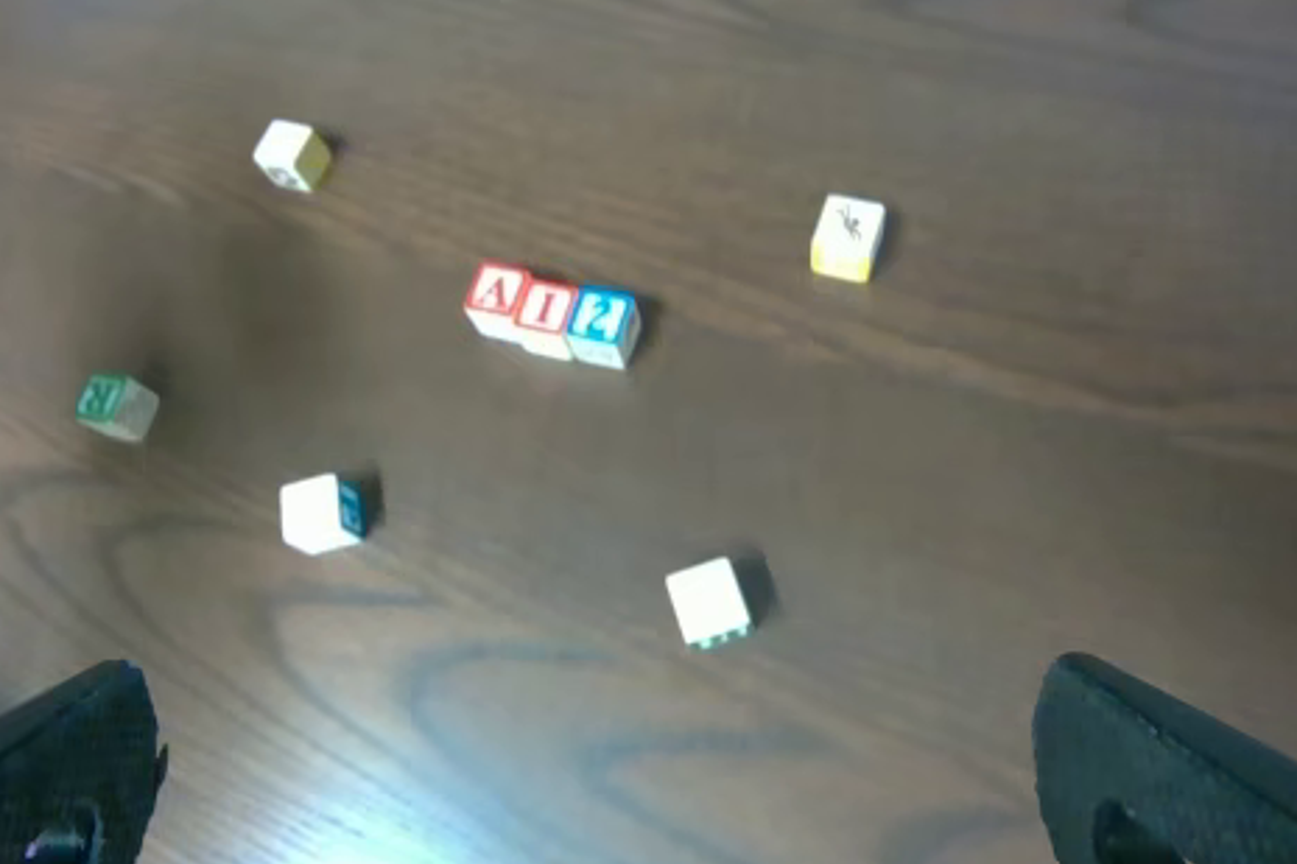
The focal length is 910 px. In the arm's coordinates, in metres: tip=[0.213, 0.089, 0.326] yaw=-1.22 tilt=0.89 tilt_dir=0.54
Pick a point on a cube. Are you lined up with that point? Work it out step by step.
Cube: at (705, 588)
Going straight down, the gripper lands at: (757, 802)
Error right in the picture: about -0.014 m
Error up in the picture: about 0.087 m
Picture right, in the arm's axes = (cos(yaw), sin(yaw)) = (cos(-1.22), sin(-1.22)) = (0.344, -0.939)
Picture up, in the arm's axes = (-sin(yaw), cos(yaw)) = (0.939, 0.344)
Move = error right * picture right + error up * picture up = -0.014 * (0.344, -0.939) + 0.087 * (0.939, 0.344) = (0.077, 0.043) m
Target = tip + move = (0.213, 0.089) + (0.077, 0.043) = (0.290, 0.132) m
Distance to move = sqrt(0.077^2 + 0.043^2) = 0.088 m
Lined up (within 0.02 m)? 0.088 >= 0.02, so no
